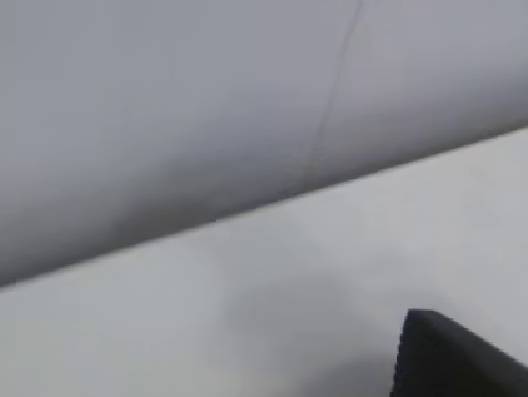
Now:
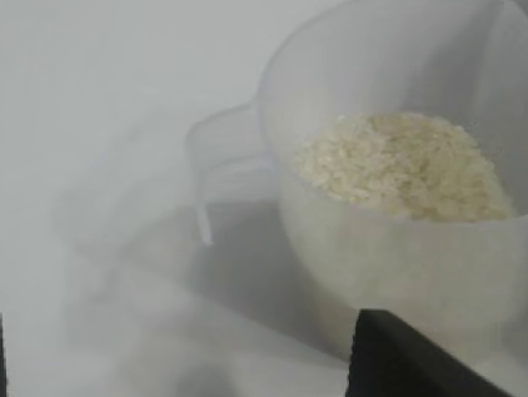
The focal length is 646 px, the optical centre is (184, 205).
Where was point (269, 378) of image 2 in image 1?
out of view
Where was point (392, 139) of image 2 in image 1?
out of view
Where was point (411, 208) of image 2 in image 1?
out of view
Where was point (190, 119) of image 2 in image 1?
out of view
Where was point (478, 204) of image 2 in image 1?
out of view
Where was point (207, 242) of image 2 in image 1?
out of view
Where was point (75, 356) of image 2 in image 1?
out of view
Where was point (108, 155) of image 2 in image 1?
out of view
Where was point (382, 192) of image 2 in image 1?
out of view
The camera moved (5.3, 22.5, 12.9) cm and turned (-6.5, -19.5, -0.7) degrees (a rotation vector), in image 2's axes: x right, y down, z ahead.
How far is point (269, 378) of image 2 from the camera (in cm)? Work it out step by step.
Match in image 1: out of view, so can't triangulate
Depth by eye ≈ 17.8 cm
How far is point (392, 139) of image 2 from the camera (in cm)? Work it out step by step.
Match in image 1: out of view, so can't triangulate
Depth by eye ≈ 16.8 cm
